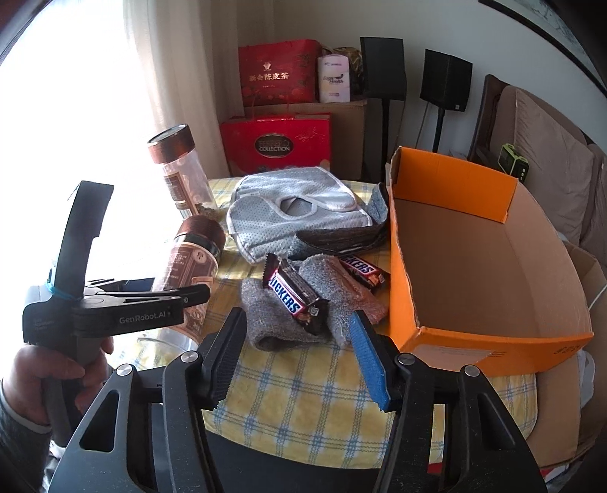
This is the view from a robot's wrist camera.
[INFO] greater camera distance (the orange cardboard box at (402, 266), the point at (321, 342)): the point at (321, 342)
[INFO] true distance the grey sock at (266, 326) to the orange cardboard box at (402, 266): 12 centimeters
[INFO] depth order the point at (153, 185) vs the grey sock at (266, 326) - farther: the point at (153, 185)
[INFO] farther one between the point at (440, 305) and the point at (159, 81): the point at (159, 81)
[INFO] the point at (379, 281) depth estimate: 24 centimeters
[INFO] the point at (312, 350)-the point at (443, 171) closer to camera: the point at (312, 350)
